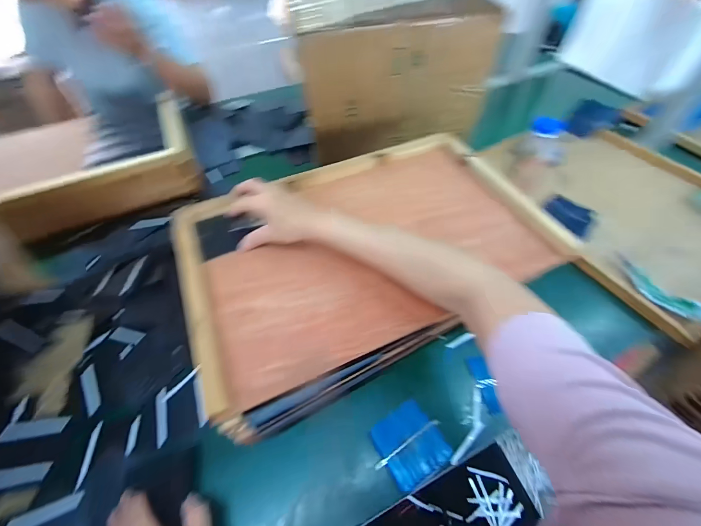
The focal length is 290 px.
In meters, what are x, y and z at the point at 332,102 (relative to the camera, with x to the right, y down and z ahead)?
(-0.038, -0.342, 0.627)

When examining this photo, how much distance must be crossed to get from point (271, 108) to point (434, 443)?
93.9cm

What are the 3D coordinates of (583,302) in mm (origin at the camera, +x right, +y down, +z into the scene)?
(406, 68, 512)

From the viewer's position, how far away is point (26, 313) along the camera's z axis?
1.322ft

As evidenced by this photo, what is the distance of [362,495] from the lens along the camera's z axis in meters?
0.33

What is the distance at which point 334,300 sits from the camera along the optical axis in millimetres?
363

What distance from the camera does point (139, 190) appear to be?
0.75 meters

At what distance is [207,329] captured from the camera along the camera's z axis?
1.034 feet

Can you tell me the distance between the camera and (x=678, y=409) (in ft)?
2.97

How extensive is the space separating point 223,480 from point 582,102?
1.01m

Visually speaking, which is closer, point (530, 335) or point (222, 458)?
point (530, 335)

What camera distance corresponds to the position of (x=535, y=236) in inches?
15.99

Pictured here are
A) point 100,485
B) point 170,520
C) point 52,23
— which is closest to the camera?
point 170,520

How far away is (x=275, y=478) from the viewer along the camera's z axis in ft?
1.12

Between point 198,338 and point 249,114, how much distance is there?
76.6cm

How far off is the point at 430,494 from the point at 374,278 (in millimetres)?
577

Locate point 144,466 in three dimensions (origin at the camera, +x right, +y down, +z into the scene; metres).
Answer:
(-0.242, 0.239, 0.347)

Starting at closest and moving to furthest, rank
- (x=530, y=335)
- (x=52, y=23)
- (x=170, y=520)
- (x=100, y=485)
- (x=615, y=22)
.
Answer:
(x=530, y=335), (x=170, y=520), (x=100, y=485), (x=52, y=23), (x=615, y=22)

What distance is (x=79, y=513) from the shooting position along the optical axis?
32.3cm

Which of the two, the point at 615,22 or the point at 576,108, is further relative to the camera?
the point at 615,22

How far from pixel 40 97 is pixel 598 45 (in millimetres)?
1749

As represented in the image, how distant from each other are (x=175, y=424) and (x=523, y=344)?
0.41 metres
